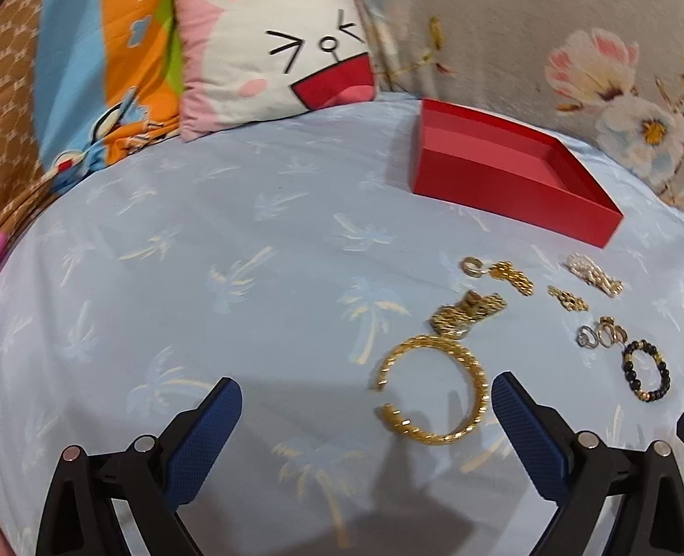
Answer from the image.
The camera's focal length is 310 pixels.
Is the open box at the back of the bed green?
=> No, the open box is red.
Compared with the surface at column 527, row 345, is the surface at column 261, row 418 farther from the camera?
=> No
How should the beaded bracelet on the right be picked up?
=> Grip it gently by one side of the loop and lift slowly so the beads aren't strained.
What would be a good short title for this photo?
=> Robot gripper over scattered jewelry
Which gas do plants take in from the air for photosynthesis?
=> Carbon dioxide
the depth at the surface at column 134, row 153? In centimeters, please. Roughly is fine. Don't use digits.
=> Thirty-five centimetres
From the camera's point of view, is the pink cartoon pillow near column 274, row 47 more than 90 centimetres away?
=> No
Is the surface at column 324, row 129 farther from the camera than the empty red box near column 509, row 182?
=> Yes
